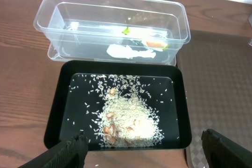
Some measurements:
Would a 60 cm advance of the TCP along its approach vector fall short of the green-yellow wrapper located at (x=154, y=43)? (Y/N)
N.
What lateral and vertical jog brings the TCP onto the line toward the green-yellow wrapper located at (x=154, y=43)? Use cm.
Right by 2.3 cm, up by 0.8 cm.
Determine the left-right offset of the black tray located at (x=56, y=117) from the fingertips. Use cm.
Left by 16.8 cm.
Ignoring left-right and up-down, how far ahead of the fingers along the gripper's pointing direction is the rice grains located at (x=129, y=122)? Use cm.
18.4 cm.
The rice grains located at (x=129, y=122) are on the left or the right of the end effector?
Left.
